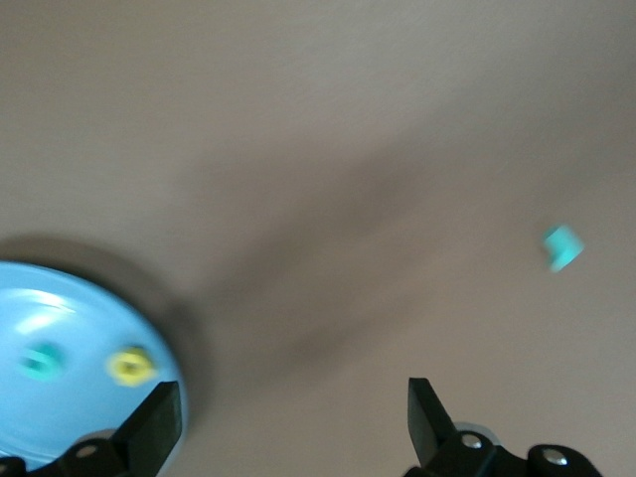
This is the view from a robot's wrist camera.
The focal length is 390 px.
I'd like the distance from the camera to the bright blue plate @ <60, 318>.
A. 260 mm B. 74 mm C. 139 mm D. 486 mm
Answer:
A
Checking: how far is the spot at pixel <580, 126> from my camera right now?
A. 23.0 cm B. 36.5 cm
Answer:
A
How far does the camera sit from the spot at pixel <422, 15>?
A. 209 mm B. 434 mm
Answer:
A
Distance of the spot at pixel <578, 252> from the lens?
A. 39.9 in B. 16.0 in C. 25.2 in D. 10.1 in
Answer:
D
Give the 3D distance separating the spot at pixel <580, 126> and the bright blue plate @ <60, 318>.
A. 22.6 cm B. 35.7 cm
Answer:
B
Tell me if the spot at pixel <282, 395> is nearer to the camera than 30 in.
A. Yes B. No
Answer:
A
